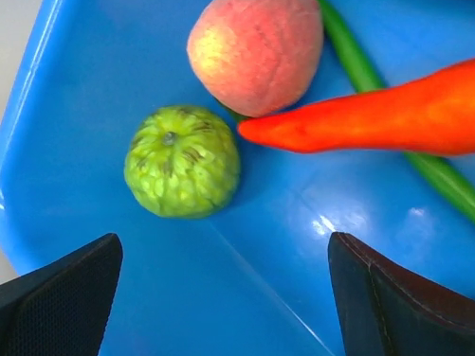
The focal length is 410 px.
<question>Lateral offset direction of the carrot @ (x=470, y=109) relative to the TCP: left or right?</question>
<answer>right</answer>
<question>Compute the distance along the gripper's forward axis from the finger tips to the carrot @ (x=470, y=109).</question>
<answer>roughly 4.6 cm</answer>
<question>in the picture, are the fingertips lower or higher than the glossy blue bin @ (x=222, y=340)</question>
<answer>higher</answer>
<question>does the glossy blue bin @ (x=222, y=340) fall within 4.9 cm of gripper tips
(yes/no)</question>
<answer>no</answer>
